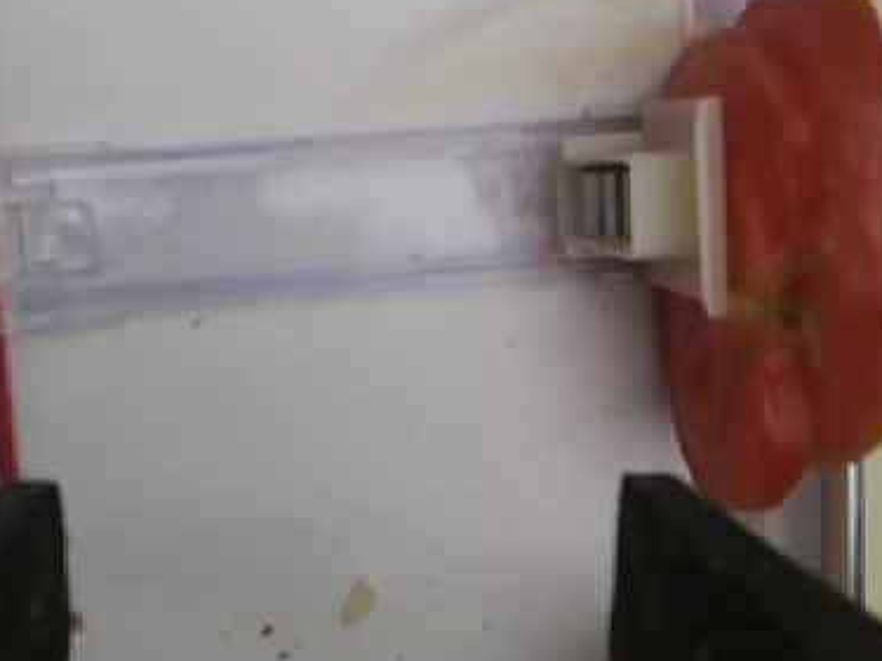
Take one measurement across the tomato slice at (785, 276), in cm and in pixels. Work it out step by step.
Physical size ≈ 8.5 cm
Endpoints: (748, 9), (812, 465)
Size in the image = √((812 − 748)² + (465 − 9)²) = 460 px
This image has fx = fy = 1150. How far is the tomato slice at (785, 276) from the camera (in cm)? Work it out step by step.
Depth = focal length × physical size ÷ size in the image = 1150 × 8.5 ÷ 460 = 21.2 cm
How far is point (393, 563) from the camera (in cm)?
26.5
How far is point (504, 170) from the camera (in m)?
0.256
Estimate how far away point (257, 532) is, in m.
0.261
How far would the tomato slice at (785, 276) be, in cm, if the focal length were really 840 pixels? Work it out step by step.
Depth = focal length × physical size ÷ size in the image = 840 × 8.5 ÷ 460 = 15.5 cm
